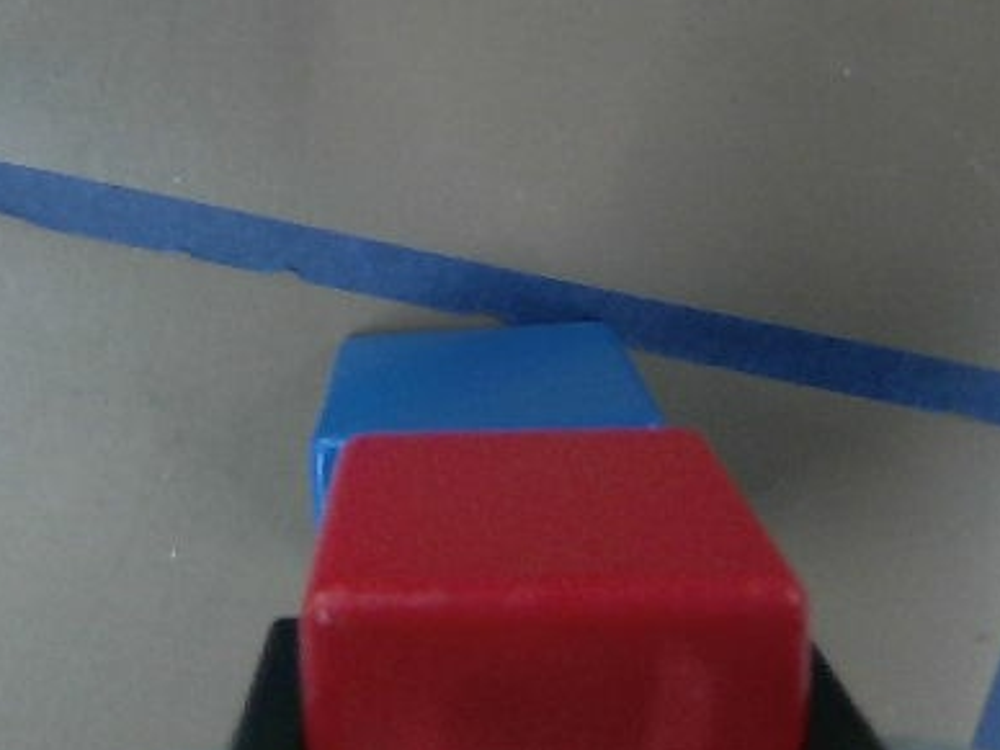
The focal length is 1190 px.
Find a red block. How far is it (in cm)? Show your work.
Location: (555, 653)
Edges: (302, 648), (807, 648)
Size in pixels = 807 - 302 = 505 px
Real size ~ 5.1 cm
Depth = focal length * real size / size in pixels = 1190 * 5.1 / 505 = 12.0 cm
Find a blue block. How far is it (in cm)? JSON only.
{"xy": [521, 377], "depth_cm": 18.4}
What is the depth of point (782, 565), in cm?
12.3
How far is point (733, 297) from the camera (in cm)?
21.0
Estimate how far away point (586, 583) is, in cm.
12.0
